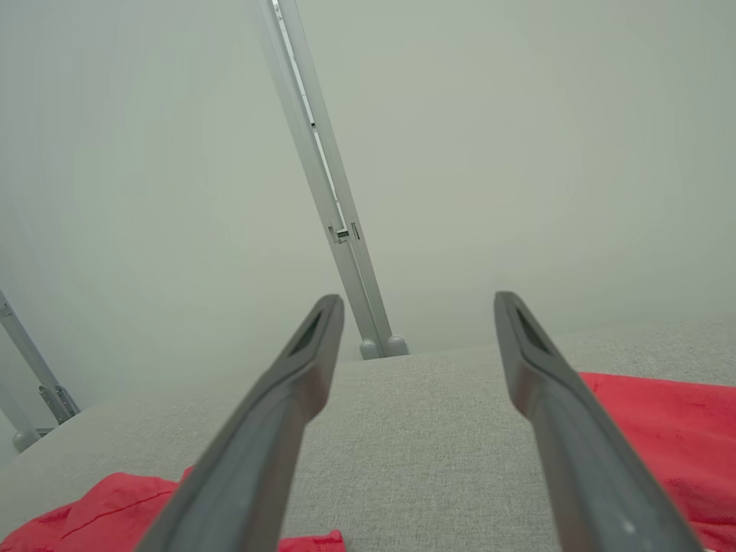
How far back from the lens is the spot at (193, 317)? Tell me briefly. 95.6 centimetres from the camera.
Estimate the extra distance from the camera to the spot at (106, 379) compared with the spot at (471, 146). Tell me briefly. Around 49.2 centimetres, I think.
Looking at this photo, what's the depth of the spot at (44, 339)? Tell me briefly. About 113.7 centimetres from the camera.
